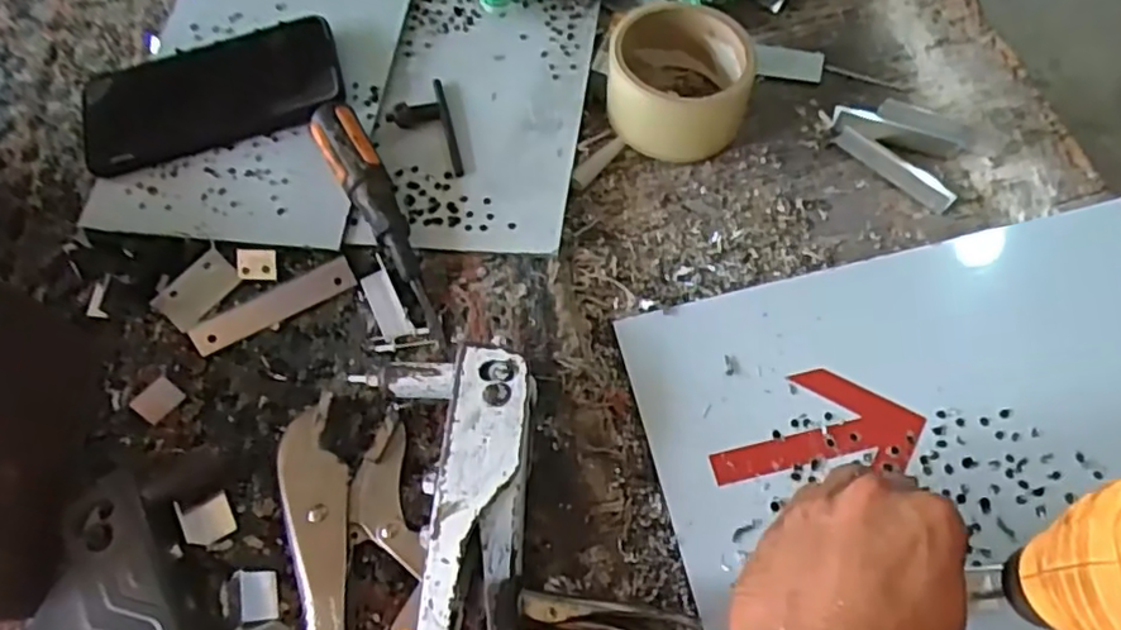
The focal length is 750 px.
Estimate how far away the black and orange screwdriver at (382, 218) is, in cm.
42.8
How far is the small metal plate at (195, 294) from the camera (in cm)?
43.1
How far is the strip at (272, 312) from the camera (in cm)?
42.6
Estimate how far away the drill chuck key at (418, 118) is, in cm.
46.6
